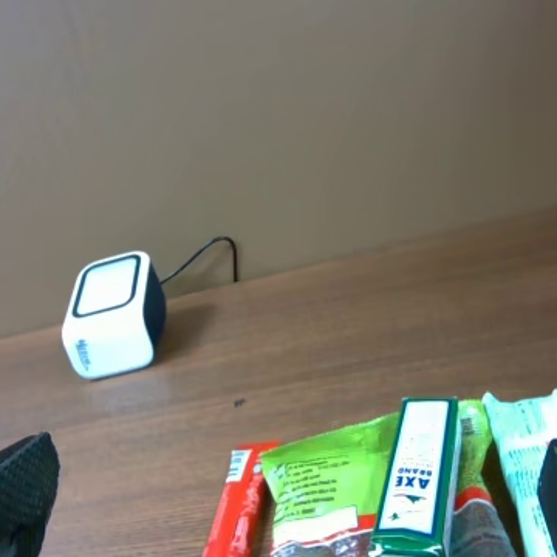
L/R offset to the red packet near (243, 495) from the tips?

Left: 1.4 in.

What is the vertical displacement of the red packet near (243, 495) from the gripper axis in the gripper's own frame?

Down: 7.4 in.

how far in front of the tool tip is the red packet near (243, 495), along the approach

6.3 in.

